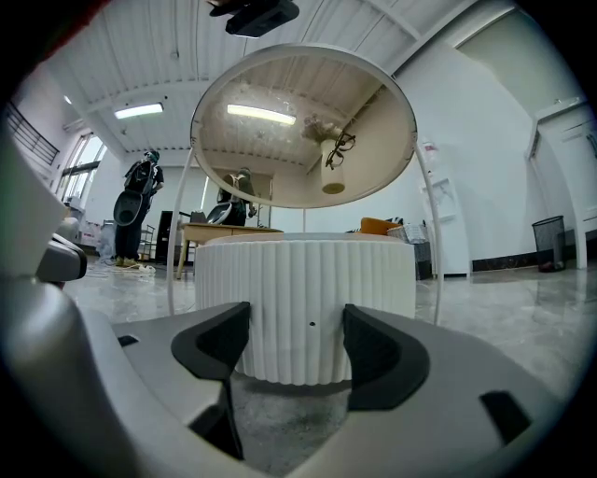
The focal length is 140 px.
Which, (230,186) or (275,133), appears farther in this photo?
(230,186)

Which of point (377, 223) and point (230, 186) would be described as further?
point (377, 223)

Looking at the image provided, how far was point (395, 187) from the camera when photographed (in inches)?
58.79

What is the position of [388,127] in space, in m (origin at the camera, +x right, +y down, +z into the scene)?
(0.191, -0.229, 0.215)

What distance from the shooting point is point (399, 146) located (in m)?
0.253

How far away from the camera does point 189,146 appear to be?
2799 mm

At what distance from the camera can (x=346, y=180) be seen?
459 mm

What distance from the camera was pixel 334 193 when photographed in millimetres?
553

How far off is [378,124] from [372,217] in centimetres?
186.4

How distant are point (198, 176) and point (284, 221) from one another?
273.6 centimetres

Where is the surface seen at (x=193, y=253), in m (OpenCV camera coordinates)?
(-2.363, 0.359, 2.809)

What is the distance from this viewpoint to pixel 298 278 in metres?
0.098

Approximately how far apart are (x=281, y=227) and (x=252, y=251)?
3558 mm

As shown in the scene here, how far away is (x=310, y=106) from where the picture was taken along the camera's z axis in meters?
0.205

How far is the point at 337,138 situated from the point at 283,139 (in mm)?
130

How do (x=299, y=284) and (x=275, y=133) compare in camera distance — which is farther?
(x=275, y=133)

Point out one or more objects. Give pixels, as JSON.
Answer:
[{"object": "coffee table", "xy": [308, 299]}]

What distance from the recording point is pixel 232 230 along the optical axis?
43.54 inches
